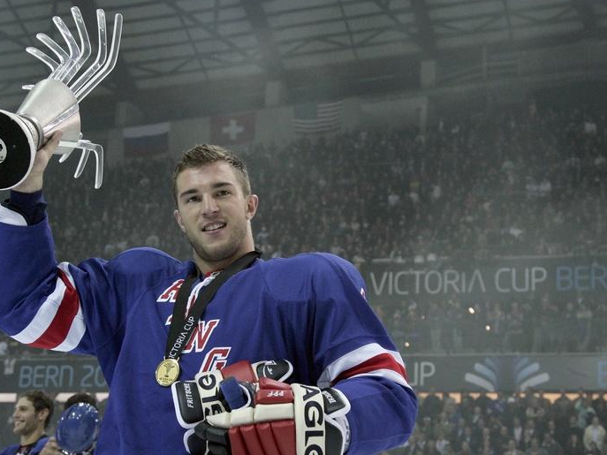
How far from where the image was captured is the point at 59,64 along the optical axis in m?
2.44

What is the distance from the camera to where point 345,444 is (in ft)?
5.90

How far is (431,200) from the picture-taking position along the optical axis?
22289mm

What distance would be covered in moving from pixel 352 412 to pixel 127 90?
2684 centimetres

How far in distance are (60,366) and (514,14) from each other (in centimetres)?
1369

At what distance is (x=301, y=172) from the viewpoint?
24.8m

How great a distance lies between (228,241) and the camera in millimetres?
2304

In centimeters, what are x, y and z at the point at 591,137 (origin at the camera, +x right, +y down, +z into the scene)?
(680, -213, 2220)

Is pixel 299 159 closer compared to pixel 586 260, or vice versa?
pixel 586 260

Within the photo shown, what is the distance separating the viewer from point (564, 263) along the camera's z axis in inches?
746

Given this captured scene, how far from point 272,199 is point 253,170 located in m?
2.05

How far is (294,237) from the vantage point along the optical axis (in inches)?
883

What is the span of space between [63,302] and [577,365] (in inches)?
621

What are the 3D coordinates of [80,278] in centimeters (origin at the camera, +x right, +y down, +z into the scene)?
(-55, 13, 236)

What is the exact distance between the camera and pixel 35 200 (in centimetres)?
222

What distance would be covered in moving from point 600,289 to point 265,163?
1017 centimetres

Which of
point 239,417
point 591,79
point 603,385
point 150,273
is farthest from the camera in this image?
point 591,79

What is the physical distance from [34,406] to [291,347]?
3875 mm

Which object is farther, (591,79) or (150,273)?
(591,79)

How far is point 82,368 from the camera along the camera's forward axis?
1982cm

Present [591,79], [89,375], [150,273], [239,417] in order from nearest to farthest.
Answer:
[239,417]
[150,273]
[89,375]
[591,79]

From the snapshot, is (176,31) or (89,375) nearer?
(89,375)

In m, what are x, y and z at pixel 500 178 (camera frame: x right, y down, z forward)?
(4.58, -1.13, 21.94)
